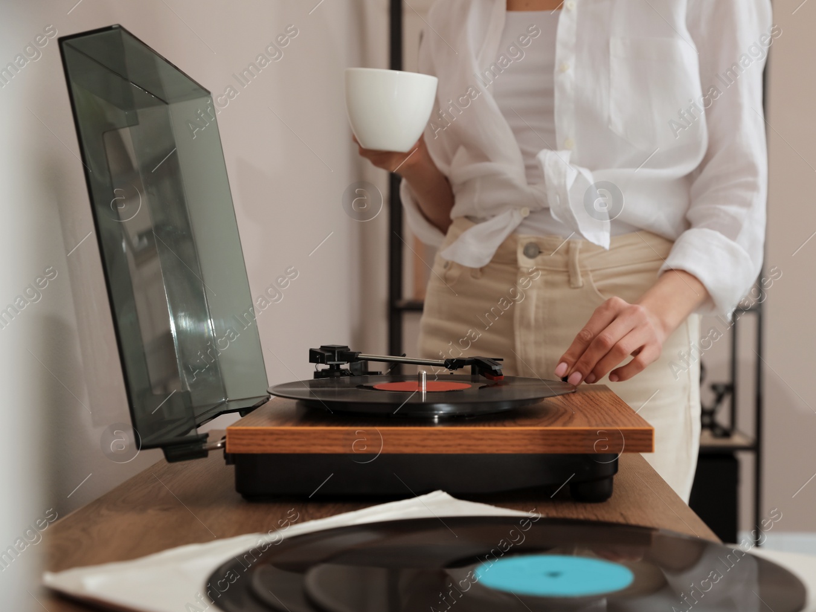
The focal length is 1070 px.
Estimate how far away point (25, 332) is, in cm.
95.3
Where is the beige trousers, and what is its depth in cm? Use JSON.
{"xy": [553, 319], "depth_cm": 146.1}
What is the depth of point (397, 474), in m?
0.94
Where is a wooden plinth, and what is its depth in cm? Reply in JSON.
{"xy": [452, 437], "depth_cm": 93.8}
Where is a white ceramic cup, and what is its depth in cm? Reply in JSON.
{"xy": [389, 106], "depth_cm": 124.3}
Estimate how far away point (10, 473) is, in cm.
92.2
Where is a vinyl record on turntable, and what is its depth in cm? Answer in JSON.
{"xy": [420, 400], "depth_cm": 96.4}
